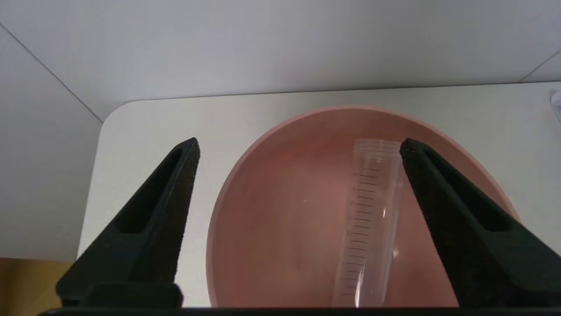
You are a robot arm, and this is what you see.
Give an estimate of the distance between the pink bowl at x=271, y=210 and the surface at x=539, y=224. about 8.1 inches
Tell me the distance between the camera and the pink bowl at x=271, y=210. about 7.2 inches
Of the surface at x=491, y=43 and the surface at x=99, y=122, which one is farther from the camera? the surface at x=99, y=122
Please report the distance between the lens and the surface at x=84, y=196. about 15.4 inches
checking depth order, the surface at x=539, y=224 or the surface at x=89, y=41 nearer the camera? the surface at x=89, y=41
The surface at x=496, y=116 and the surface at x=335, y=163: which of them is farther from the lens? the surface at x=496, y=116
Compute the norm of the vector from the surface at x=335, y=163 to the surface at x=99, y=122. about 8.4 inches
